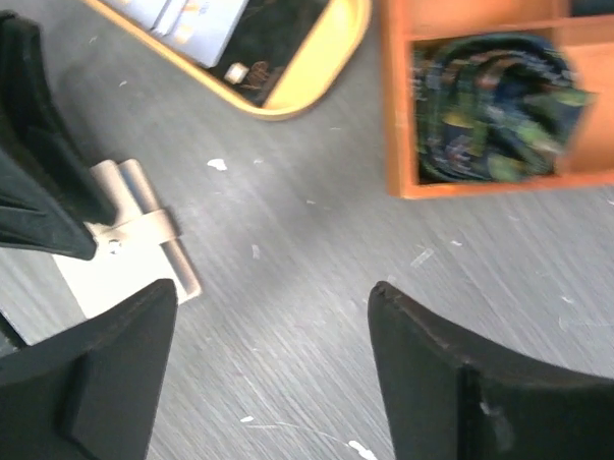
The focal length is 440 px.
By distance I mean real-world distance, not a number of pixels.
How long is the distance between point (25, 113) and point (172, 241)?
115 millimetres

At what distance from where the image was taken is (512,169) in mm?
229

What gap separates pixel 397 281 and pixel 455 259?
42 millimetres

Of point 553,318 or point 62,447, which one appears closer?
point 62,447

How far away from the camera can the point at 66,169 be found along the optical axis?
0.822 ft

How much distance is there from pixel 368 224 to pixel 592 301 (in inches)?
6.46

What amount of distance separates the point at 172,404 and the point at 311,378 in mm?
103

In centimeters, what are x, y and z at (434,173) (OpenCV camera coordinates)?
(7.1, -3.1, 25.1)

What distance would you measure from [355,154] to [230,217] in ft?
0.309

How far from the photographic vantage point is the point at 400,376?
112 millimetres

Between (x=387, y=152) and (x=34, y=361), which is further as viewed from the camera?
(x=387, y=152)

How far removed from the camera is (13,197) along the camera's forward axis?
0.213 m

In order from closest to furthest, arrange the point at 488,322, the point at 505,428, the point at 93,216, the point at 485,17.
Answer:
the point at 505,428 < the point at 93,216 < the point at 485,17 < the point at 488,322

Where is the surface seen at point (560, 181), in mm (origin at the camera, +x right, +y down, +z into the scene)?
(144, -27, 259)

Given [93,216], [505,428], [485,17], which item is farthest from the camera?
[485,17]

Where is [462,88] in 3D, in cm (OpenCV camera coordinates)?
(8.0, -7.3, 23.4)

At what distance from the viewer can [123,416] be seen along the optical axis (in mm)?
96

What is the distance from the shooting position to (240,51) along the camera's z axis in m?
0.280

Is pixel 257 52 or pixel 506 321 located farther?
pixel 506 321

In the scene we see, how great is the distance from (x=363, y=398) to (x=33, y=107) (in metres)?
0.281

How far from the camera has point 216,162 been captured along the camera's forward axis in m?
0.295

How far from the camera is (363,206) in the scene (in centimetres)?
30.1

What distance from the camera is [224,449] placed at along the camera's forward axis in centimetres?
31.7
